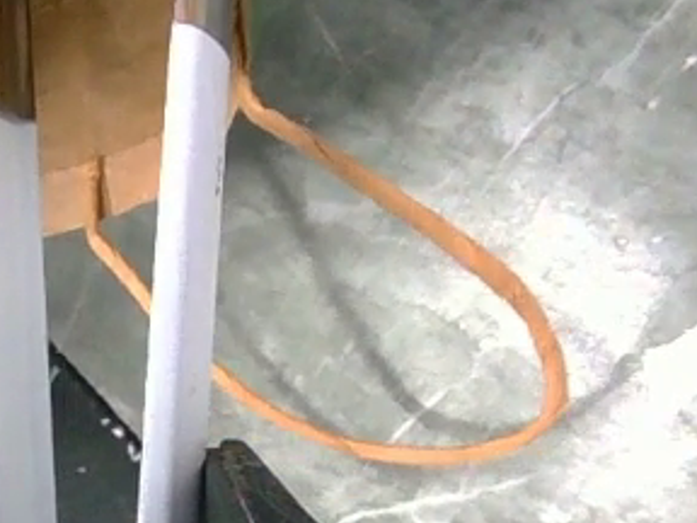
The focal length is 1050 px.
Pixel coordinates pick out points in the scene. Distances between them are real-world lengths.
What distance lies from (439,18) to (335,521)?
12.1cm

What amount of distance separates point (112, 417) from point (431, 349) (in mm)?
112

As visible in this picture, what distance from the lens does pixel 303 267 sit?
10.09 inches

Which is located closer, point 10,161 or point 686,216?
point 10,161

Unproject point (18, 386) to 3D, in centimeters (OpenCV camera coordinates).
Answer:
(-4.1, 1.5, 12.5)

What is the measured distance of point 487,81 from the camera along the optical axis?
224 mm

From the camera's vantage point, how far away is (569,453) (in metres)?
0.223

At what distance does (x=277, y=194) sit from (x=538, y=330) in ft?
0.236

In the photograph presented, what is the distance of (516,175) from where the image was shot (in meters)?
0.222

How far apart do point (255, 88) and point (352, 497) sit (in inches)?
4.00

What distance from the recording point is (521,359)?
0.227m

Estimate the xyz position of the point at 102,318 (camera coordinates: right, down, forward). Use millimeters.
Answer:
(-72, 17, 301)

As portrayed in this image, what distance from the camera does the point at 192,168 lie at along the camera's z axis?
0.132 m

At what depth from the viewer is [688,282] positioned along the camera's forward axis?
20.6cm

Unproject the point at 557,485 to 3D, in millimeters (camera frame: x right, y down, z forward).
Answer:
(42, 46, 225)

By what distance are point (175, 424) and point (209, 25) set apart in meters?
0.051

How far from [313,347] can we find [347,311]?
0.014 meters

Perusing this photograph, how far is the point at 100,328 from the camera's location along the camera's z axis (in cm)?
30.3

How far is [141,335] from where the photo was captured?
29.2 cm
